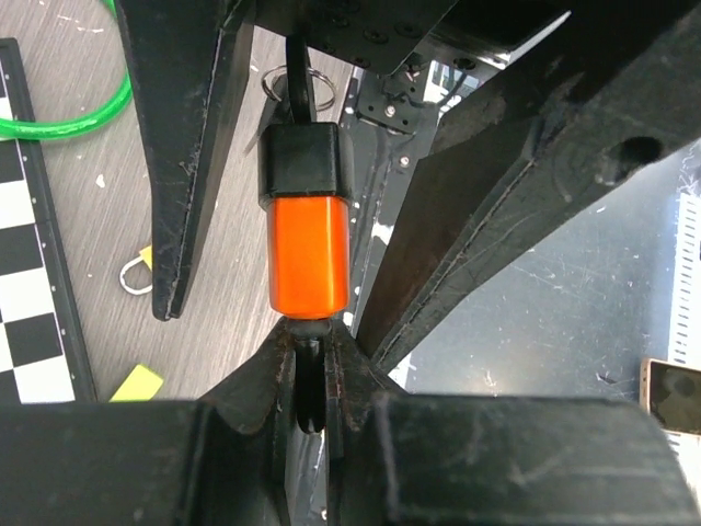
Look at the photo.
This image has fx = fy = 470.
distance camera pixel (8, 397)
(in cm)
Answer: Depth: 33.4cm.
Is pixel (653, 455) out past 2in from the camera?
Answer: nope
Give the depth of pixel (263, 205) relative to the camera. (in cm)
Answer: About 10.6cm from the camera.
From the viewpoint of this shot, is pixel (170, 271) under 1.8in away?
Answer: nope
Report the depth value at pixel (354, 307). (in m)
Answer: Looks like 0.463m.
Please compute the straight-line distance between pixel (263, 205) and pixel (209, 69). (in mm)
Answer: They're about 39mm apart.
